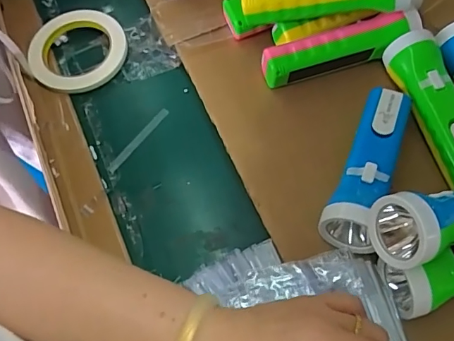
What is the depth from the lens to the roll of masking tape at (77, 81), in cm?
53.2
